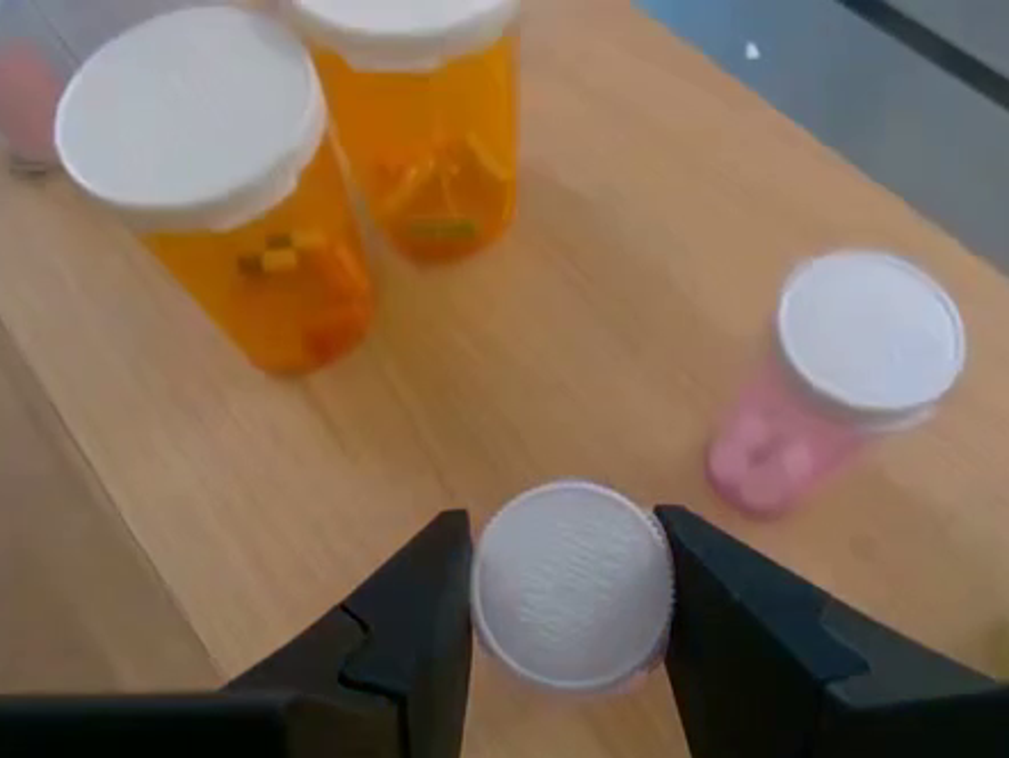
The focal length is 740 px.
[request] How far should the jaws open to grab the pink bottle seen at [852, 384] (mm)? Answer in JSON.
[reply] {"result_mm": 21}
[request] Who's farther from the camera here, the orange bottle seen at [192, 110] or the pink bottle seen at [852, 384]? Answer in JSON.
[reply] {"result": "orange bottle"}
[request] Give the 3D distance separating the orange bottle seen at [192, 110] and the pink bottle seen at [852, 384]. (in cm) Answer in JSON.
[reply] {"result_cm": 11.3}
